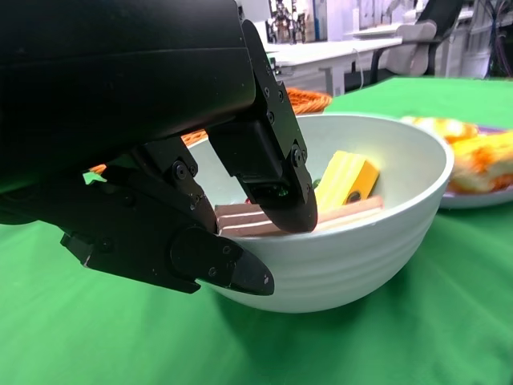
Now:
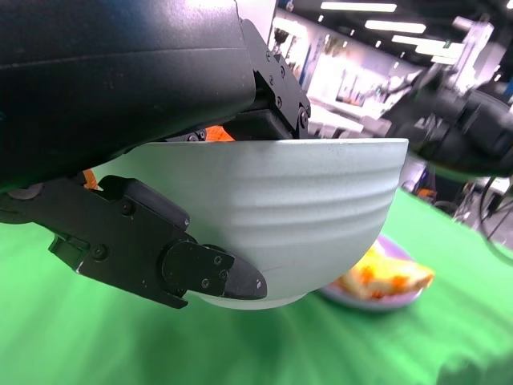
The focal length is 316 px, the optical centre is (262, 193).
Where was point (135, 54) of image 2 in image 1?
on the gripper
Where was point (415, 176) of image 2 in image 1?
[482, 69]
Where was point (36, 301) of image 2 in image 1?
[149, 304]
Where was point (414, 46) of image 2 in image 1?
out of view
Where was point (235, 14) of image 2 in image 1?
moved
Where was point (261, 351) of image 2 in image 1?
[389, 283]
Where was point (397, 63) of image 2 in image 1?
out of view
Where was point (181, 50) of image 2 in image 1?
moved
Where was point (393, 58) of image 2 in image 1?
out of view
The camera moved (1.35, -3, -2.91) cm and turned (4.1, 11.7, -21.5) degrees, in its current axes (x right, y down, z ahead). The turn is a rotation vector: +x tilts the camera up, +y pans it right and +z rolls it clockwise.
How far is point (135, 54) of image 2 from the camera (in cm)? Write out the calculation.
Same point in image 1: it moves with the camera, so can't triangulate
Depth by eye ≈ 7.0 cm
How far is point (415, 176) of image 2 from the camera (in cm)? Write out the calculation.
Same point in image 1: (482, 69)
Lens distortion: small
Corrected for the turn = (482, 69) rotated by (-4.1, -11.7, 21.5) degrees = (417, 173)
Shift in y = 173 − 176 = -3 px, too small to triangulate
Depth by eye ≈ 261.7 cm
